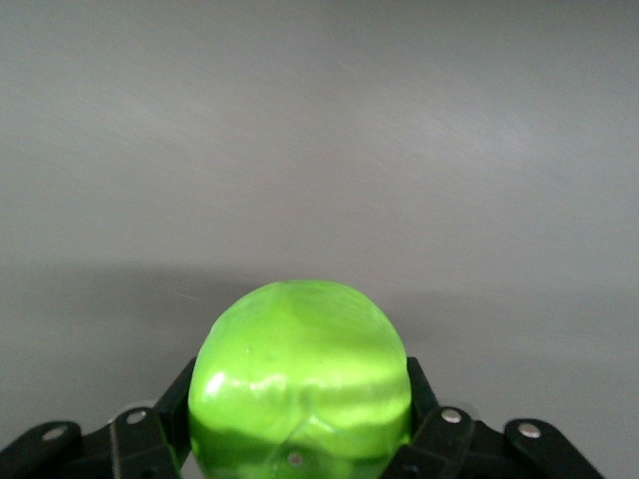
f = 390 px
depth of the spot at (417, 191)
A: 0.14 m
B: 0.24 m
B: 0.24 m
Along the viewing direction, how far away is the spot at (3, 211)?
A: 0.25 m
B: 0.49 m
A: 0.25 m
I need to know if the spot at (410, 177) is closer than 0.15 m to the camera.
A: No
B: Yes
A: No
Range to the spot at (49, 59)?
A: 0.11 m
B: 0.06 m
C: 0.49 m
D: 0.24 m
D: 0.24 m
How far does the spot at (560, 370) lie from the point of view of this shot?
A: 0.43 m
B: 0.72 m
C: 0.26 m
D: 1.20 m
C: 0.26 m
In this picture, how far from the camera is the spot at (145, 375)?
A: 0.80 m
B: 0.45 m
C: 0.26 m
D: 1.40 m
C: 0.26 m
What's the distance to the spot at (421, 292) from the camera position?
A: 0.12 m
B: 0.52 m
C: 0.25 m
C: 0.25 m
